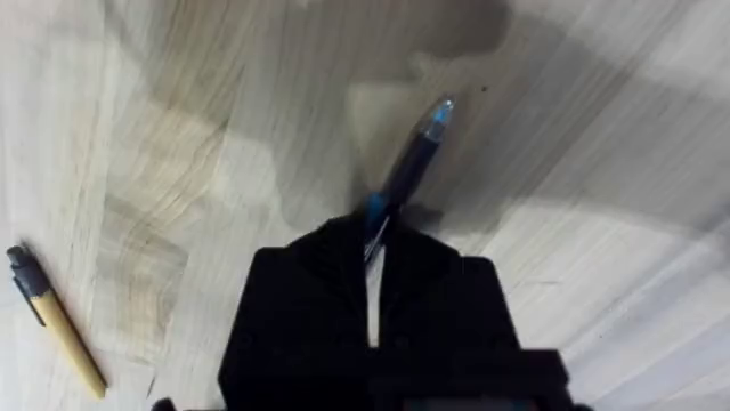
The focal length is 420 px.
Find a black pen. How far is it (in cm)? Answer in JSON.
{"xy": [412, 160], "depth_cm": 17.8}
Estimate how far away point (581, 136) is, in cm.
17.2
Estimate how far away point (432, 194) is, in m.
0.19
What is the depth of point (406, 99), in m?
0.17
